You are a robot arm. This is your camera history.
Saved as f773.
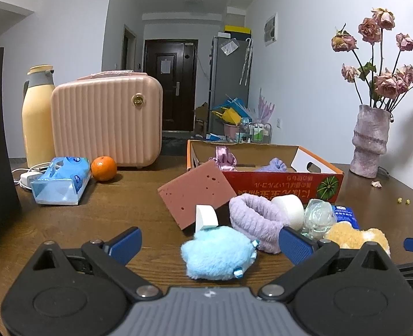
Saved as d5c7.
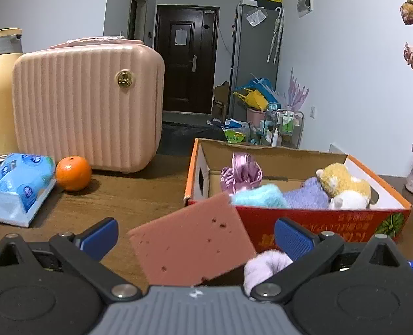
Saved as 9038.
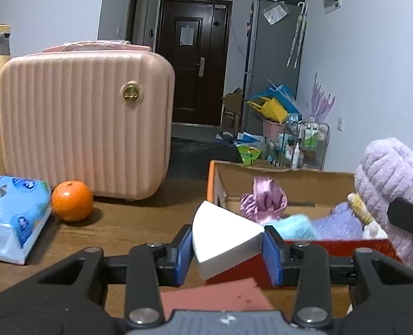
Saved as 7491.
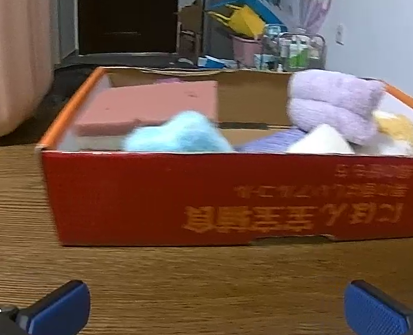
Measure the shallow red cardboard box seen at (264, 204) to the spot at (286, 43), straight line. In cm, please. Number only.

176.4

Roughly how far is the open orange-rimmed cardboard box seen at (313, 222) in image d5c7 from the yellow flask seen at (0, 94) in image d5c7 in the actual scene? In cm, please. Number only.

62.8

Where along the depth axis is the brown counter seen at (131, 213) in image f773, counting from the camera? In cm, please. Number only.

35.4

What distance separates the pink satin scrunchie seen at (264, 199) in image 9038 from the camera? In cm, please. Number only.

39.9

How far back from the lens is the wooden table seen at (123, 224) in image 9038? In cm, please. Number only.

40.2

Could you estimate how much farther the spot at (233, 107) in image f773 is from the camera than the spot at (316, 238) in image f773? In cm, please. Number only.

243.7

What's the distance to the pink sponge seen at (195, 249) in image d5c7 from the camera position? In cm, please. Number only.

21.2

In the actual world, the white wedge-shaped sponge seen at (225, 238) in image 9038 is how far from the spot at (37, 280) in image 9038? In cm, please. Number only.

9.1

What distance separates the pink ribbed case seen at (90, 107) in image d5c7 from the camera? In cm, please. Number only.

38.4

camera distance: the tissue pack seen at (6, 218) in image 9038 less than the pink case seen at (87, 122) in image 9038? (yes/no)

Yes.

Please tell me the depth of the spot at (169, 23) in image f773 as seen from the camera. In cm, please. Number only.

398.1

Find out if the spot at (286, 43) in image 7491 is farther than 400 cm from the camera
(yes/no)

No.

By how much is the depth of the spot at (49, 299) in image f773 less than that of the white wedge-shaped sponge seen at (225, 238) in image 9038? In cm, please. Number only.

9.8

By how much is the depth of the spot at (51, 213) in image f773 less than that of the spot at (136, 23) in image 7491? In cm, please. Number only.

419.7

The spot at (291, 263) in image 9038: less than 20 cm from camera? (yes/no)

Yes.

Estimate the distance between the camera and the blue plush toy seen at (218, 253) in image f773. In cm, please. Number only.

22.8

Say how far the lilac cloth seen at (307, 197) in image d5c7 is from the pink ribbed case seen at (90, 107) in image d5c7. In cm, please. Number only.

38.3

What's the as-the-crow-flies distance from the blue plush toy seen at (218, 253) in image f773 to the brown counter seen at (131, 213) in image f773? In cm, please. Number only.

19.2

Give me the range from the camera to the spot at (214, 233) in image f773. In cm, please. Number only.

26.5

